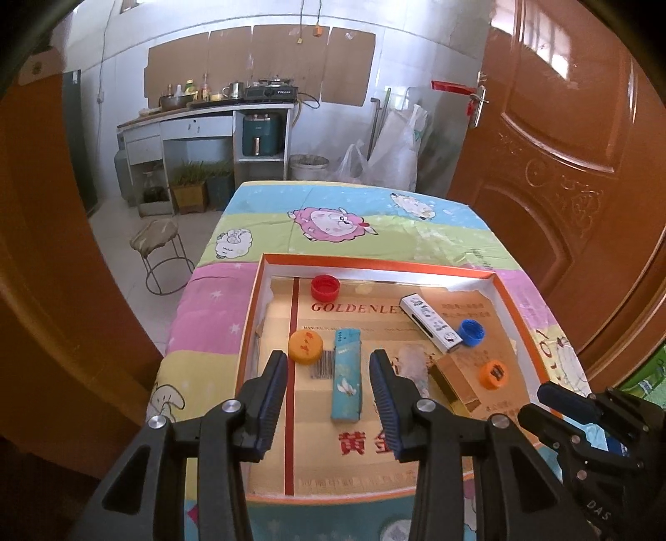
Prompt: The stool at (162, 229) stays where it is. Does the blue cap at (470, 329) need to be moved left or right to reach it?
[A] left
[B] right
Response: [A] left

Prompt: Pretend the robot grabs the stool at (162, 229) and brings it to the orange cap at (306, 344). Does the gripper carry it left or right in the frame?
[A] right
[B] left
Response: [A] right

Prompt: does moving the blue cap at (470, 329) to the stool at (162, 229) mean bringing it closer to the camera or farther from the camera?
[A] farther
[B] closer
Response: [A] farther

Prompt: Is the orange cap at (306, 344) narrow enough for the fingers, given they open to 10 millimeters?
[A] No
[B] Yes
Response: [A] No

Prompt: with the orange cap at (306, 344) as reference, is the stool at (162, 229) up or down in the image
[A] up
[B] down
Response: [A] up

Prompt: The stool at (162, 229) doesn't move. Which direction in the frame, up or down, does the blue cap at (470, 329) have to travel to reach it?
[A] up
[B] down
Response: [A] up

